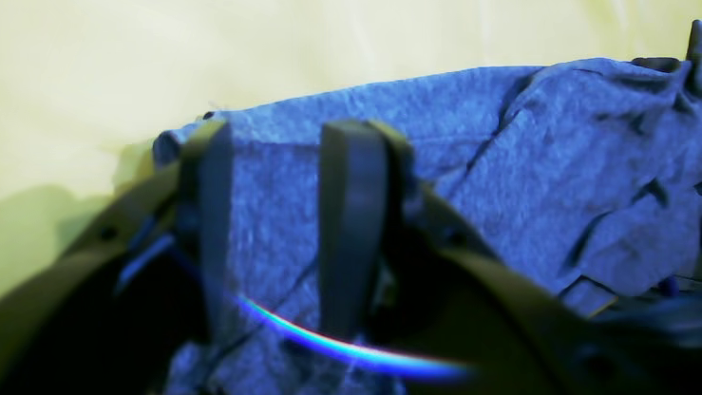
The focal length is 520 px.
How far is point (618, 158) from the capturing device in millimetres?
447

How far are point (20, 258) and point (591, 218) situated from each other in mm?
398

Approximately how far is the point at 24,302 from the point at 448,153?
24.6cm

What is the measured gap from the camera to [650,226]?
0.503 metres

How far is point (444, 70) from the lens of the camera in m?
0.279

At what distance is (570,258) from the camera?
40.4 centimetres

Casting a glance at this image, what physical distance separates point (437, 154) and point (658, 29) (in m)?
0.332

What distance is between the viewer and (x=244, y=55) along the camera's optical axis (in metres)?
0.192

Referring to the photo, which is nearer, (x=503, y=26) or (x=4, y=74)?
(x=4, y=74)

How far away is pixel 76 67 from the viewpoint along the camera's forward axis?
150 mm

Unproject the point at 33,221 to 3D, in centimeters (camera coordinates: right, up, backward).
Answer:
(-9.6, -0.7, -14.7)

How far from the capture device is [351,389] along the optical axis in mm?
248

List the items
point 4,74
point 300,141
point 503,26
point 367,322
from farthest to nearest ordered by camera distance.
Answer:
point 503,26, point 300,141, point 4,74, point 367,322

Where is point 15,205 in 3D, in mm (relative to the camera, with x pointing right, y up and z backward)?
(-100, -2, -143)

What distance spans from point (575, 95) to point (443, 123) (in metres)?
0.147

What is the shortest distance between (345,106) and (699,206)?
1.705 feet

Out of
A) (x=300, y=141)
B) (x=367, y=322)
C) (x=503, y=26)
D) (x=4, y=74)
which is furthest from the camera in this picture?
(x=503, y=26)

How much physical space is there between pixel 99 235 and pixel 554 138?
1.109 ft

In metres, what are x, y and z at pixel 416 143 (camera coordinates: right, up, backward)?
(0.032, 0.027, -0.267)

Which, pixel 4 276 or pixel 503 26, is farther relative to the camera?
pixel 503 26

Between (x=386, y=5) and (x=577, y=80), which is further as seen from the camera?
(x=577, y=80)

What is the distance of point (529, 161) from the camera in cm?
34.7

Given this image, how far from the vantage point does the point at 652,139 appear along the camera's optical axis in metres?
0.486
